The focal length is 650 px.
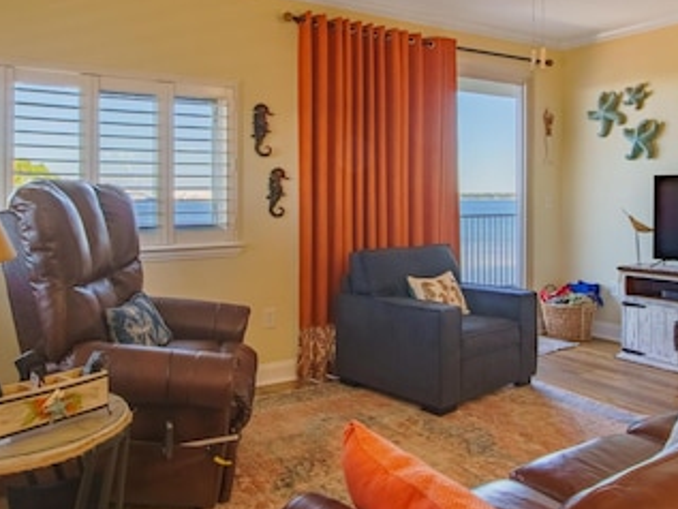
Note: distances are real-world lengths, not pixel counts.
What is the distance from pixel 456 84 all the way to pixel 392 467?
412cm

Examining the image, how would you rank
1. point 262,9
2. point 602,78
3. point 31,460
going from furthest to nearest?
point 602,78
point 262,9
point 31,460

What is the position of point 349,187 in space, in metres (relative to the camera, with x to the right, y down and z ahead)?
(0.09, -0.47, 4.46)

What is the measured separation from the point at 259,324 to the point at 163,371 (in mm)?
1833

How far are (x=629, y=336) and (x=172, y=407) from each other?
3.45 metres

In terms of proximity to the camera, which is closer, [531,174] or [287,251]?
[287,251]

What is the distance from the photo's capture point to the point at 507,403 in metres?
3.83

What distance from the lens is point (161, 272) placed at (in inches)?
157

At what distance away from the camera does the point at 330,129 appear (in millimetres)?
4396

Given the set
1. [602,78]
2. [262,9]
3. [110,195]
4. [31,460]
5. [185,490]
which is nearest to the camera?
[31,460]

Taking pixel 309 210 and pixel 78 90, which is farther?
pixel 309 210

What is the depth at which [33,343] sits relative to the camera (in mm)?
2718

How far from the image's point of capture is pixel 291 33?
14.0ft

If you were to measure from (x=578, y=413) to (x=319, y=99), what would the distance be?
8.30ft

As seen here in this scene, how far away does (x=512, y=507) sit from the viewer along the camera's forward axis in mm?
1709

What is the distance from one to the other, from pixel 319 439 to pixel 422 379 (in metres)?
0.68

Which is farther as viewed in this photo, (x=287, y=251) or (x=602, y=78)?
(x=602, y=78)

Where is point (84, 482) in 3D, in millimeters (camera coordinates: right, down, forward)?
(-651, 586, 1839)

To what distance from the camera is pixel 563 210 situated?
5.67 m

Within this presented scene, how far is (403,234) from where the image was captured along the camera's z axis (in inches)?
185

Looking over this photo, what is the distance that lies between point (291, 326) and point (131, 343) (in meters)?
1.62

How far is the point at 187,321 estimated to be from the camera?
11.0 ft

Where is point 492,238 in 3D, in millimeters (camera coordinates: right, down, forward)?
(1433, -155, 5908)
